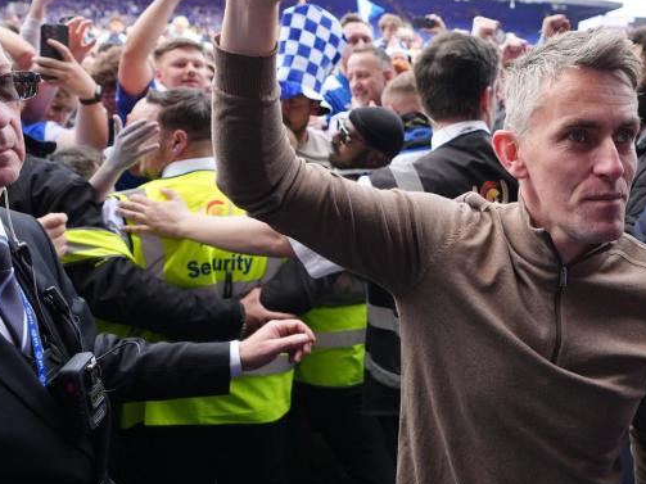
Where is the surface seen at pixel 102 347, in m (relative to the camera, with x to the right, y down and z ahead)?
(-0.67, 0.32, 2.17)

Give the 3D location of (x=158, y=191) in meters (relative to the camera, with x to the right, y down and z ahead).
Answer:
(-0.66, -0.20, 2.82)

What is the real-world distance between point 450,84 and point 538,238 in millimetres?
1315

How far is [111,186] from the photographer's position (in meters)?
3.15

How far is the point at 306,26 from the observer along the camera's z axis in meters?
4.50

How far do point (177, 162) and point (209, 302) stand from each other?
0.66 meters

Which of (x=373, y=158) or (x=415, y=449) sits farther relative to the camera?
(x=373, y=158)

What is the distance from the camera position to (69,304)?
2063mm

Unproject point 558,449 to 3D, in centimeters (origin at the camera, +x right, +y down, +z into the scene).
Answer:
(55, 49, 159)

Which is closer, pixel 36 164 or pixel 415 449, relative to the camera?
pixel 415 449

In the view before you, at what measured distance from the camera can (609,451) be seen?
165 cm

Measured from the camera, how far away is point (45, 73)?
385cm

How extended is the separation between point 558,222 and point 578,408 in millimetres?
436

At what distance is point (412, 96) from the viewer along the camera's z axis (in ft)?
13.9

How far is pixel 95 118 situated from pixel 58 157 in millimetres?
673

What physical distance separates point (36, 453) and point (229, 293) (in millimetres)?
1482

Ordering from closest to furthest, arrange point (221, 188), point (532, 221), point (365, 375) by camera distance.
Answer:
point (221, 188)
point (532, 221)
point (365, 375)

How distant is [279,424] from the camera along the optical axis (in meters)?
3.02

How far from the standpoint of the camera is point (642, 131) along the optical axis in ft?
11.5

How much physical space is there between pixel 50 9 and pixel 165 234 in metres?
30.2

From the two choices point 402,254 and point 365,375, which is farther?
point 365,375

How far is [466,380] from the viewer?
1.59 m

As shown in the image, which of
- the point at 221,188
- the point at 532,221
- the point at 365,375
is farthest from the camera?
the point at 365,375
